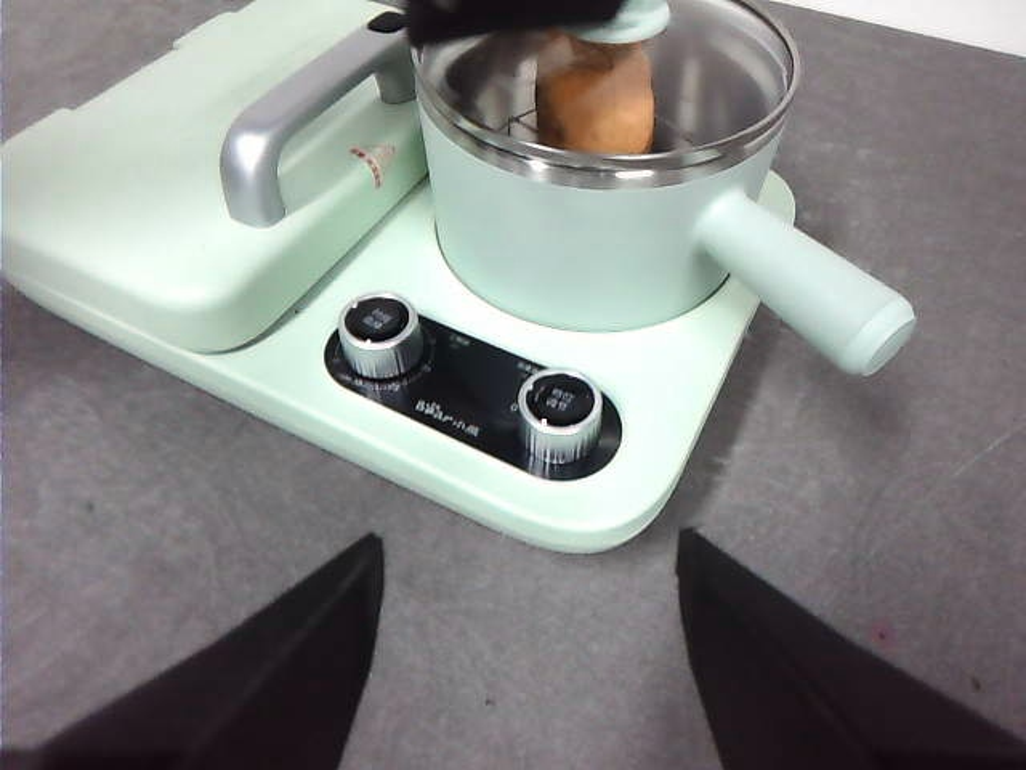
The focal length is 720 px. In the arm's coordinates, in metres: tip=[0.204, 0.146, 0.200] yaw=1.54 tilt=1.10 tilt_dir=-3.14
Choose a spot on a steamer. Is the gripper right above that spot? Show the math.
Steamer: at (577, 225)
Where the gripper would land: below the image
Error right in the image ≈ 0.016 m
Error up in the image ≈ 0.173 m
Image right, in the arm's axes = (cos(yaw), sin(yaw)) = (cos(1.54), sin(1.54)) = (0.031, 1.000)
Image up, in the arm's axes = (-sin(yaw), cos(yaw)) = (-1.000, 0.031)
Move = error right · image right + error up · image up = 0.016 · (0.031, 1.000) + 0.173 · (-1.000, 0.031) = (-0.173, 0.021) m
Goal = tip + move = (0.204, 0.146) + (-0.173, 0.021) = (0.031, 0.167) m
Distance to move = √((-0.173)² + 0.021²) = 0.174 m
Lined up (within 0.02 m)? 0.174 ≥ 0.02, so no
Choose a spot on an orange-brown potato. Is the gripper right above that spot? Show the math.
Orange-brown potato: at (597, 100)
Where the gripper would land: below the image
Error right in the image ≈ 0.026 m
Error up in the image ≈ 0.231 m
Image right, in the arm's axes = (cos(yaw), sin(yaw)) = (cos(1.54), sin(1.54)) = (0.031, 1.000)
Image up, in the arm's axes = (-sin(yaw), cos(yaw)) = (-1.000, 0.031)
Move = error right · image right + error up · image up = 0.026 · (0.031, 1.000) + 0.231 · (-1.000, 0.031) = (-0.230, 0.033) m
Goal = tip + move = (0.204, 0.146) + (-0.230, 0.033) = (-0.026, 0.179) m
Distance to move = √((-0.230)² + 0.033²) = 0.232 m
Lined up (within 0.02 m)? 0.232 ≥ 0.02, so no
